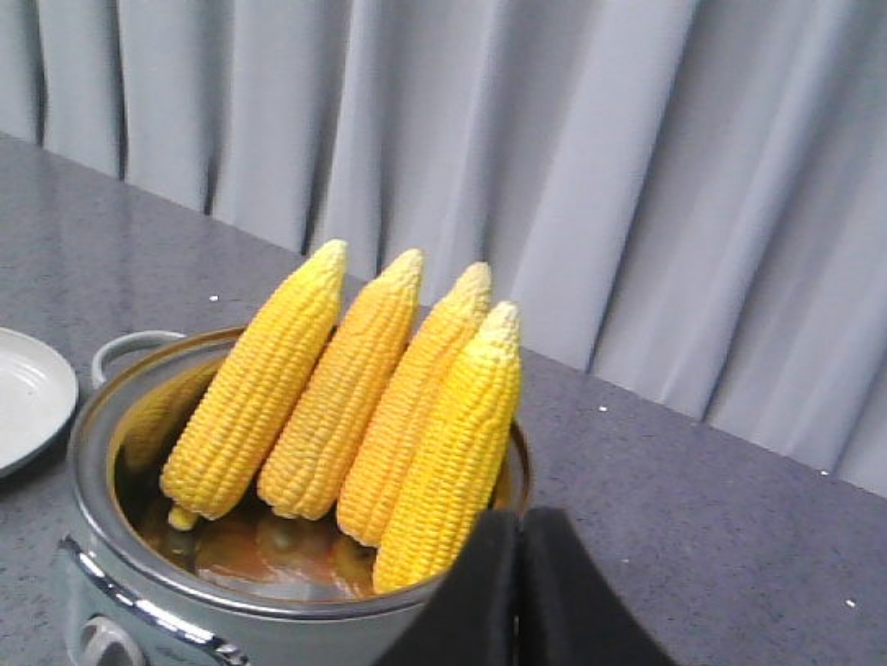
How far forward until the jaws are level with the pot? 17.9 centimeters
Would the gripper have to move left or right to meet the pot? Left
